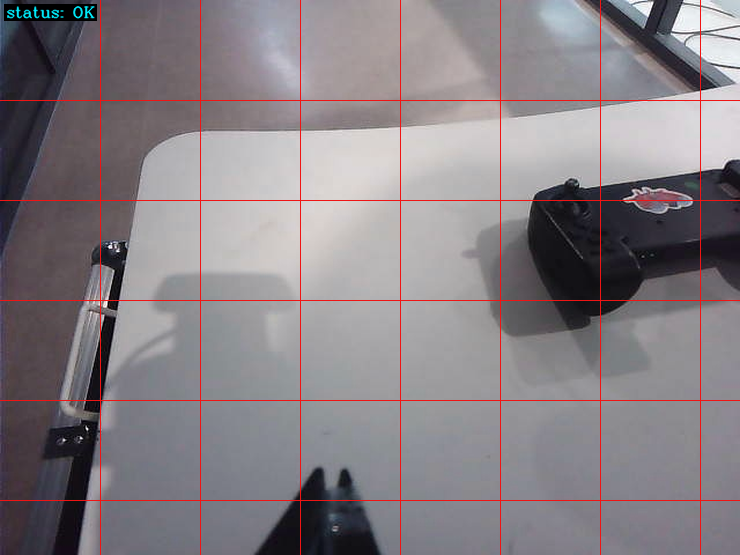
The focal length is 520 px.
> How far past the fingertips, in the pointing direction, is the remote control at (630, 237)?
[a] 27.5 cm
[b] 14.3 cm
[a]
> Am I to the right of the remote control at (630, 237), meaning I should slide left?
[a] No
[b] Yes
[a]
